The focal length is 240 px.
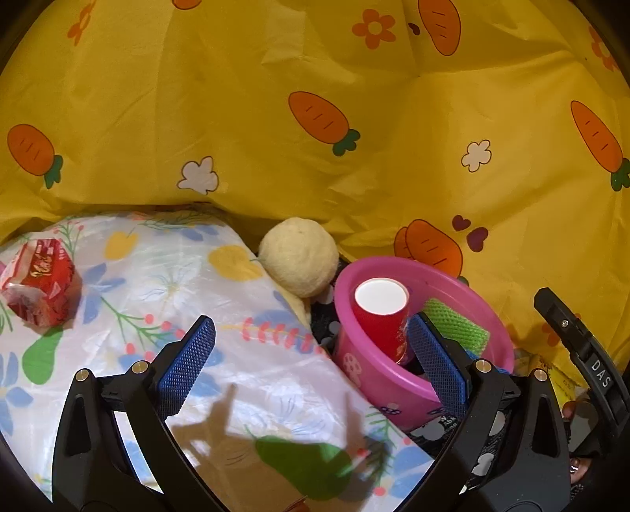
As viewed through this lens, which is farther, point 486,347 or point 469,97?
point 469,97

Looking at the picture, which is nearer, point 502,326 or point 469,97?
point 502,326

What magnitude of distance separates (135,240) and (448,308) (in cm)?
45.8

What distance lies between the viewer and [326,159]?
0.470 metres

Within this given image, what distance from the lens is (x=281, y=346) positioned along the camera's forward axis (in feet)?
0.786

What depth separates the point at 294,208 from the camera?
486 mm

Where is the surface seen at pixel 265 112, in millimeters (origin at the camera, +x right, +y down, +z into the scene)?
(-80, -240, 362)

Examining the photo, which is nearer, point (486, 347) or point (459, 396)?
point (459, 396)

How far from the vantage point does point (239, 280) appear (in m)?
0.301

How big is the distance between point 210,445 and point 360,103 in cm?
54.8

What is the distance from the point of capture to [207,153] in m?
0.295

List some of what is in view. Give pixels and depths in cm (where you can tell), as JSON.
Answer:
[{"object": "round pink plastic bowl", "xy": [393, 385]}, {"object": "red paper cup", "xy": [384, 316], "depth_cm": 19.5}, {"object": "glossy floral plastic sheet", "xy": [164, 275], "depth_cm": 25.8}]

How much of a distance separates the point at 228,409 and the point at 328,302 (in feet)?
1.166

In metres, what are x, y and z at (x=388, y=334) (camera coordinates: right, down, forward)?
(0.071, 0.077, 0.204)

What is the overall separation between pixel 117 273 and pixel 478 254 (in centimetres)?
58.8

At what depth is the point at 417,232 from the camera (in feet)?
1.431

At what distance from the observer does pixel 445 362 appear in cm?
7.2

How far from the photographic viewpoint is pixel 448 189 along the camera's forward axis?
0.380 m
